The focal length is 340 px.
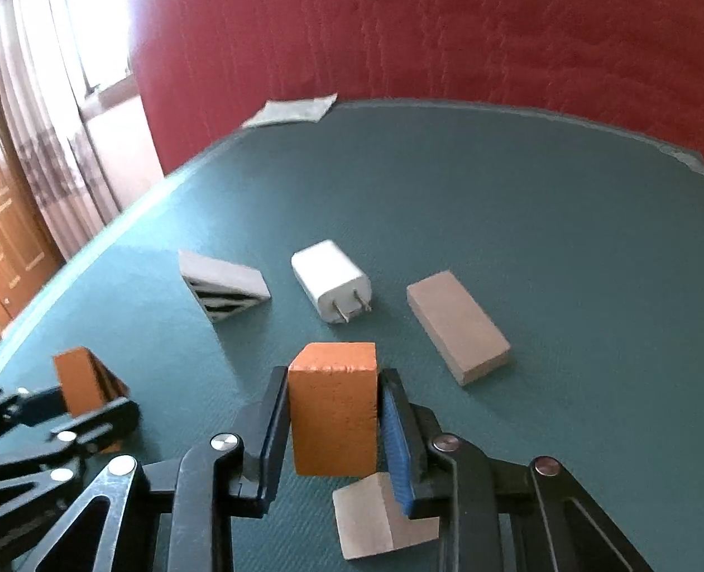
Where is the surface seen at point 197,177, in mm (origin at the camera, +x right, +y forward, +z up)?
(-187, 376, 133)

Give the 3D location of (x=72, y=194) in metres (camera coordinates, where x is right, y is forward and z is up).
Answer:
(-1.517, 1.372, 0.508)

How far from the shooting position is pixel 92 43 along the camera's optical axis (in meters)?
0.959

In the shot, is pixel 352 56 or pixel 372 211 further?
pixel 352 56

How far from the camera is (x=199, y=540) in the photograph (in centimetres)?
4.3

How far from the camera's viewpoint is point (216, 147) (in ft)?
1.473

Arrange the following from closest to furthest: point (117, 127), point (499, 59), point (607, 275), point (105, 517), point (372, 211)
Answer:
point (105, 517) → point (607, 275) → point (372, 211) → point (499, 59) → point (117, 127)

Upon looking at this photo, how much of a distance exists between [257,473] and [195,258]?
0.492 ft

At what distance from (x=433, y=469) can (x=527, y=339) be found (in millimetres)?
107

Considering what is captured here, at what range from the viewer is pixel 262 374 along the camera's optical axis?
6.41 inches

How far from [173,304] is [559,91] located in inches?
21.97

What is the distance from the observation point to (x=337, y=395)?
4.12 inches

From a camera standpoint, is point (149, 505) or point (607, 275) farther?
point (607, 275)

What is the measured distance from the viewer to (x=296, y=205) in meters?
0.279

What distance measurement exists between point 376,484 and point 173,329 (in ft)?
0.513

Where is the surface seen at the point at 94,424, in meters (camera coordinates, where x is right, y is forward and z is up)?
(-0.114, 0.112, -0.062)

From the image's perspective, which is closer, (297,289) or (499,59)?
(297,289)

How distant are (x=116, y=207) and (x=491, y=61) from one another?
6.051 feet

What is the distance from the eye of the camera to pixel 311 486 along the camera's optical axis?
0.119m

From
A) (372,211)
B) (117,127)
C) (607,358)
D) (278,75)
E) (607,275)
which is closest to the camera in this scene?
(607,358)

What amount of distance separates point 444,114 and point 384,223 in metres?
0.262

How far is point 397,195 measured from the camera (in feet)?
0.876

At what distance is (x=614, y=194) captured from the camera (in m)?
0.233
